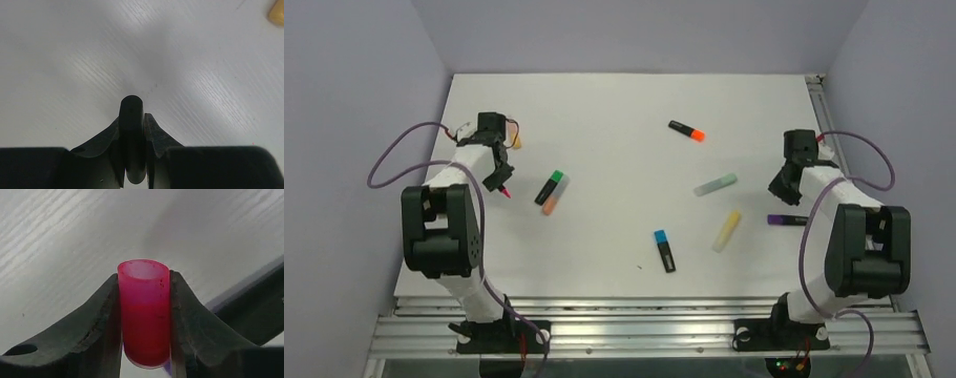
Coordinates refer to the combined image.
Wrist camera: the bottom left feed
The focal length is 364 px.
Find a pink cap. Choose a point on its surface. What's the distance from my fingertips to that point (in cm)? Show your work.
Where the fingertips would meet: pixel (146, 282), depth ≈ 14.9 cm
Pink cap: pixel (144, 309), depth ≈ 12.2 cm
Forward = object depth - fingertip depth = 12.2 - 14.9 = -2.7 cm
Right of the fingertips ≈ 0.0 cm
Down from the fingertips ≈ 0.6 cm
Total distance = sqrt(forward^2 + right^2 + down^2) = sqrt((-2.7)^2 + 0.0^2 + 0.6^2) = 2.8 cm
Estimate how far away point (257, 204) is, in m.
0.166
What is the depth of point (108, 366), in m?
0.108
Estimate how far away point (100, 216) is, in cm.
17.0
